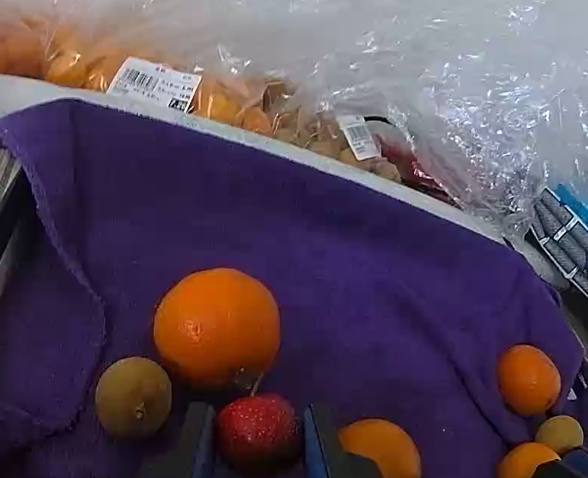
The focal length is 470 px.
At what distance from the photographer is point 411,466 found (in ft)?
0.457

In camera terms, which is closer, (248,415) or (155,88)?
(248,415)

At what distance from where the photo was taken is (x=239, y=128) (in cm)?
28.0

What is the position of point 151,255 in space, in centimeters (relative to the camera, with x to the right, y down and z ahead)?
(-6.2, 0.6, 19.8)

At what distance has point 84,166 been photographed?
203mm

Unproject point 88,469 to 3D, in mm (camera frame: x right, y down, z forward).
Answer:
(-59, 66, 116)

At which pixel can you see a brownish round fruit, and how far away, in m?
(134, 396), 0.124 m

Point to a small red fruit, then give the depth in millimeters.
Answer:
(256, 434), 106 millimeters

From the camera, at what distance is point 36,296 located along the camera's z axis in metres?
0.148

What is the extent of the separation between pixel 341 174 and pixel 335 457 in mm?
219

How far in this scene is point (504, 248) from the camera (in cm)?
32.4

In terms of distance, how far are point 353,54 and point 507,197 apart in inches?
6.69

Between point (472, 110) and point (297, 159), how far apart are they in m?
0.191

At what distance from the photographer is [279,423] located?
4.27 inches

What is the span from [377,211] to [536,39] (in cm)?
23.5

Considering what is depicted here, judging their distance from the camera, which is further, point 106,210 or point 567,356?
point 567,356

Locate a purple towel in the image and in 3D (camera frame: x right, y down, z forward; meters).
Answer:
(341, 256), at (0.026, 0.010, 0.261)

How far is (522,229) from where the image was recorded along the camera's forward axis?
0.353 m

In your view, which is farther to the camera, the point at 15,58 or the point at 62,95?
the point at 15,58

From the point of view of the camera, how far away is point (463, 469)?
18.3cm
